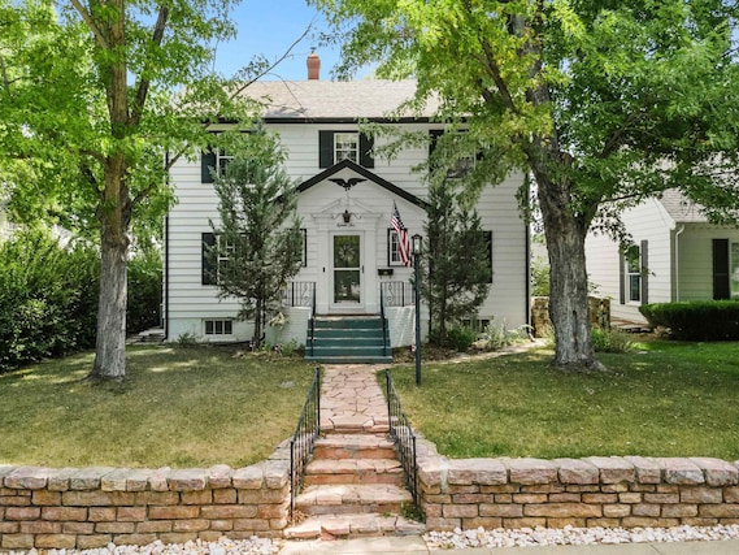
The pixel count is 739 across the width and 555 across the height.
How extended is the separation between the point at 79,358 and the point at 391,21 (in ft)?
30.9

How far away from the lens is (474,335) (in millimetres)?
11999

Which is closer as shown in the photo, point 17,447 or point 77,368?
point 17,447

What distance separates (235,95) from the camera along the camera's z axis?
30.6 feet

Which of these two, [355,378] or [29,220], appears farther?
[29,220]

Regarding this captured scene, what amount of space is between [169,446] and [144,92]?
613cm

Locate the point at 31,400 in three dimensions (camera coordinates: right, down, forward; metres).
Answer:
(-4.98, 1.82, 7.40)

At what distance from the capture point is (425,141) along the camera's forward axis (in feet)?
38.3

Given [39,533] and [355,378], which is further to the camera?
[355,378]

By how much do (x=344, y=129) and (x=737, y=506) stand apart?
37.1 feet

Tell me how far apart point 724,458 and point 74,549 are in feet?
20.8

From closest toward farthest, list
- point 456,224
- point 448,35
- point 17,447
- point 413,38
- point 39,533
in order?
1. point 39,533
2. point 17,447
3. point 448,35
4. point 413,38
5. point 456,224

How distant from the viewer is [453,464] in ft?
15.7

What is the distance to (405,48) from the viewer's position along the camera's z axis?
9339mm

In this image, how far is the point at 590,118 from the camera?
8.31 metres

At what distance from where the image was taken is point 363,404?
7.31 meters

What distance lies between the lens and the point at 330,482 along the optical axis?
17.5 feet

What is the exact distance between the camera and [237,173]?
10.9 m

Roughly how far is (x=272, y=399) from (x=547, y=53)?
7.51 metres

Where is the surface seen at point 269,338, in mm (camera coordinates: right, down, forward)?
(-2441, 1486, 12396)

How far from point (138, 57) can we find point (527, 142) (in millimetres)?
6406

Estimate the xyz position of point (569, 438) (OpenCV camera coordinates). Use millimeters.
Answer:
(2249, 1816, 5853)

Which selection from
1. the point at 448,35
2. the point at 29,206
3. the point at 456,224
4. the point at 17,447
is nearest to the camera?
the point at 17,447
